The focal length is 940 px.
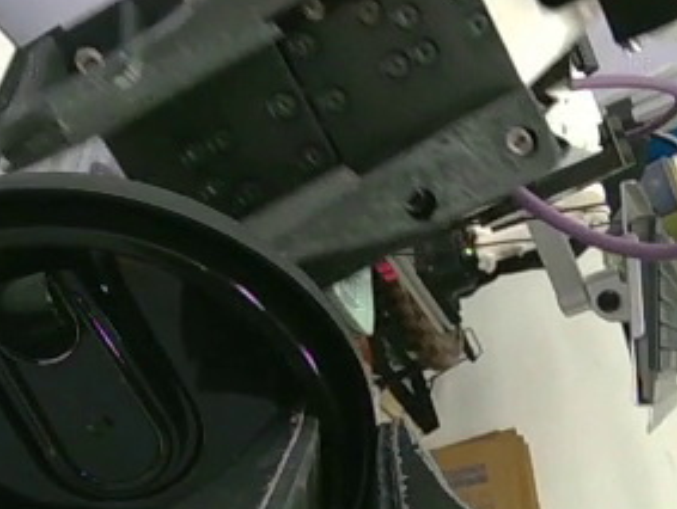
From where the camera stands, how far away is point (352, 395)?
0.137 metres

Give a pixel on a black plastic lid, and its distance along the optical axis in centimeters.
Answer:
[61, 383], 14.9 centimeters

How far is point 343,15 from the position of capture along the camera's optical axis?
23.5 cm

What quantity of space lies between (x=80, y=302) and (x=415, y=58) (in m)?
0.122

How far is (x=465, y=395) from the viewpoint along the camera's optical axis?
3.086 meters

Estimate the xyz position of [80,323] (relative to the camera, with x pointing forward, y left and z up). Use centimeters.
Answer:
(14.5, 3.9, -1.1)

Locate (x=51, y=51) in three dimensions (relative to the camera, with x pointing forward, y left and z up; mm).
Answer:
(235, 70, 49)

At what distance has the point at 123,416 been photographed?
5.87 inches

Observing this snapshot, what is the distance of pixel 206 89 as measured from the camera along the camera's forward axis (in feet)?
0.778

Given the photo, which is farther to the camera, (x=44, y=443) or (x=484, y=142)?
(x=484, y=142)

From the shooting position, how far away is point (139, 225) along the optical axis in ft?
0.422

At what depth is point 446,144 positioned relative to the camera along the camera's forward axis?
229mm

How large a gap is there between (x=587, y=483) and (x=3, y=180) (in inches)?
116.07

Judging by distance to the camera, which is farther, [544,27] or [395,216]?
[544,27]

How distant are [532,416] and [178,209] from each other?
298.3 cm

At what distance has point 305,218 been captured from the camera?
0.709 ft

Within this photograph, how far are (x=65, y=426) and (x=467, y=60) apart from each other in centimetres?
13.7

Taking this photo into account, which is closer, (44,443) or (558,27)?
(44,443)
